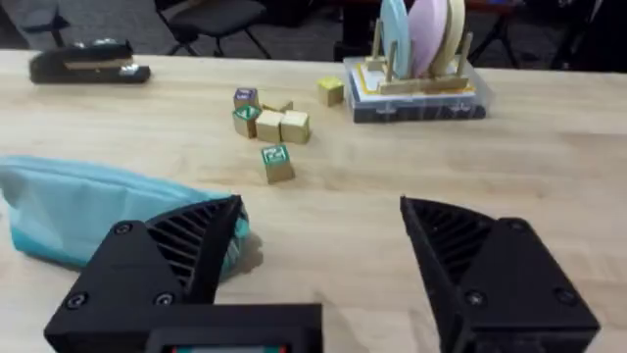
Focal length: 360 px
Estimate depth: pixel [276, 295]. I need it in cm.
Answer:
about 31.8cm
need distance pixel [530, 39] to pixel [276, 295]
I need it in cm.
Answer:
about 290.3cm
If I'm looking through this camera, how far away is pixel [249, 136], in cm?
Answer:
about 47.6cm
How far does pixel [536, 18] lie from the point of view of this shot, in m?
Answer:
about 2.832m
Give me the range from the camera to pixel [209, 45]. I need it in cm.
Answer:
about 238.6cm
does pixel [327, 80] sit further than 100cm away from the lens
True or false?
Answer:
false
